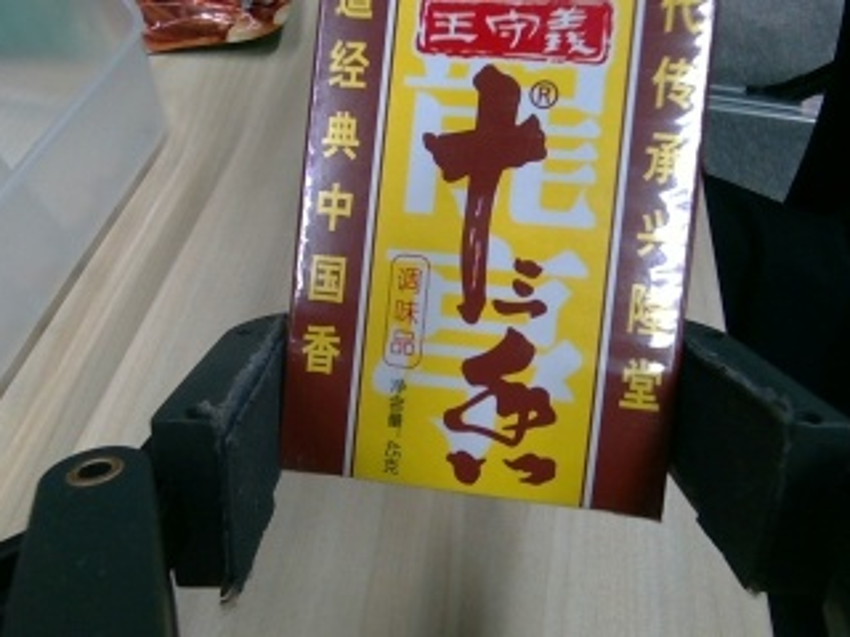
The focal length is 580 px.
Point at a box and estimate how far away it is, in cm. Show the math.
Pixel: (503, 139)
Opposite edges: (302, 222), (685, 259)
Size in the image = √((685 − 302)² + (259 − 222)²) = 385 px
True size ≈ 5.8 cm
Distance from the camera = focal length × true size / size in the image = 580 × 5.8 / 385 = 8.7 cm
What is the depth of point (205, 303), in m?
0.199
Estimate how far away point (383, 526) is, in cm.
16.1
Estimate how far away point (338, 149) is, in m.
0.090
